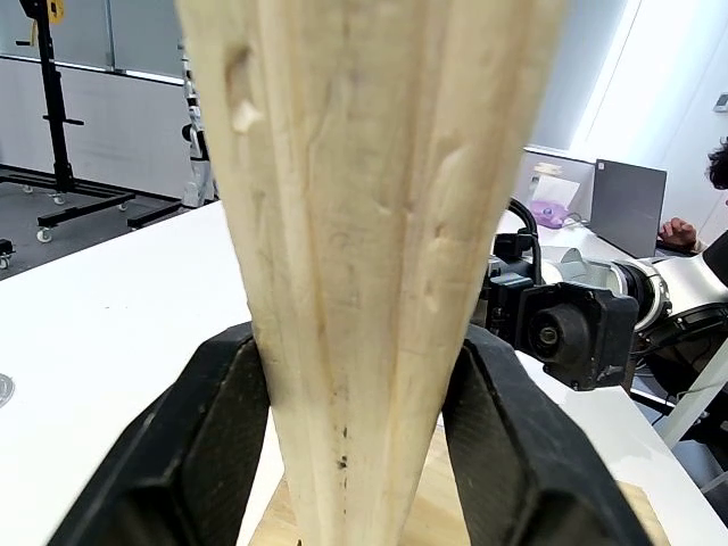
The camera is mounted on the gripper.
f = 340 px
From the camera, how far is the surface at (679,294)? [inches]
About 11.0 inches.

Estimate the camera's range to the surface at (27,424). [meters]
About 0.224 meters.

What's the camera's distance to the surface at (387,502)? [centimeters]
Close to 9.2 centimeters.

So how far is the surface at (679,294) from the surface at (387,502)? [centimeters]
Just about 31.6 centimeters.

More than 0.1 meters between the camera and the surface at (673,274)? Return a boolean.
True

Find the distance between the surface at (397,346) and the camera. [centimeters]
That's 6.3 centimeters.

